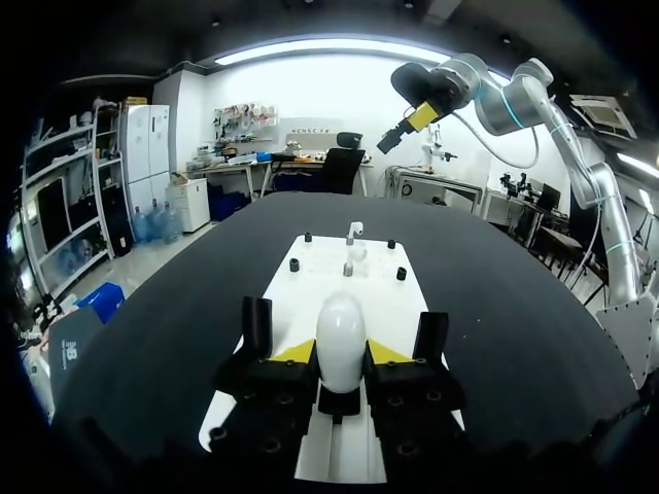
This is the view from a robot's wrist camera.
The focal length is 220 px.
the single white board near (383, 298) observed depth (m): 0.21
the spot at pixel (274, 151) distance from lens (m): 2.75
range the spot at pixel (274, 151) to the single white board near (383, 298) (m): 3.18
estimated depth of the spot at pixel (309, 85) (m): 2.31
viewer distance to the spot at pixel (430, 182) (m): 2.01
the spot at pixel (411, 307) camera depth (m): 0.20
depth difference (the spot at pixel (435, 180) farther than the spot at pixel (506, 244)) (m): 1.60
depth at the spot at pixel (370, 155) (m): 2.62
